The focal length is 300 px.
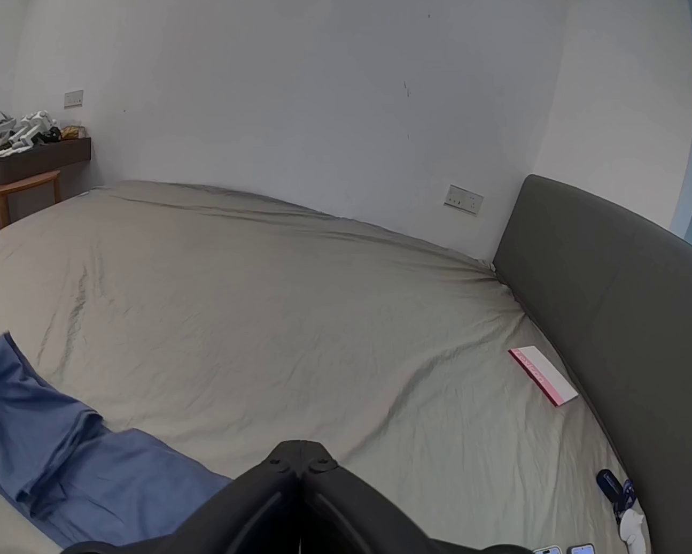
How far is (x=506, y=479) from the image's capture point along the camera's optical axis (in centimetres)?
38.6

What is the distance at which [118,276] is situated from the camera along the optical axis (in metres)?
0.575

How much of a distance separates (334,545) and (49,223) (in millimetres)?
1271

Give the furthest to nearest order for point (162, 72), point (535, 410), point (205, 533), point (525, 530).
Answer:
point (162, 72) > point (535, 410) > point (525, 530) > point (205, 533)

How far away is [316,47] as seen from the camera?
109.1 centimetres

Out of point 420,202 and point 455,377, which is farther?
point 420,202

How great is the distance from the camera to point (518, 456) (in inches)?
17.07

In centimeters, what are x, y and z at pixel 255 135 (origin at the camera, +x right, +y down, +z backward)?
(-39.0, -65.9, -126.5)

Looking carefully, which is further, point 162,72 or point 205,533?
point 162,72

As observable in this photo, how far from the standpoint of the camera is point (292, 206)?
1353 millimetres

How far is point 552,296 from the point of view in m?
0.927

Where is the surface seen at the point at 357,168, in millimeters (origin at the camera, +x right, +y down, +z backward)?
(59, -490, -1324)

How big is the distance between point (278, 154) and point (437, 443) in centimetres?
128.7

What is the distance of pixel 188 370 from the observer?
0.421 meters

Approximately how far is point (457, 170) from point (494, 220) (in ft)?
1.007

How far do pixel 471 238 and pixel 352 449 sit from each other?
1.292m

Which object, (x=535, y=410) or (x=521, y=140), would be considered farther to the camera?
(x=521, y=140)

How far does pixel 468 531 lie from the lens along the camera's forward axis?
0.296 m

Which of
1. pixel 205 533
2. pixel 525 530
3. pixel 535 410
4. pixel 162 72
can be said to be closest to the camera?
pixel 205 533

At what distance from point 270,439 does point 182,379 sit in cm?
17.0

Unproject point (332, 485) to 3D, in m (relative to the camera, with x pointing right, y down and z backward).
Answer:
(-0.002, 0.057, -0.071)

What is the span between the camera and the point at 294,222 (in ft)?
3.852

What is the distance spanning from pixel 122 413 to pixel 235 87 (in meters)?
1.372
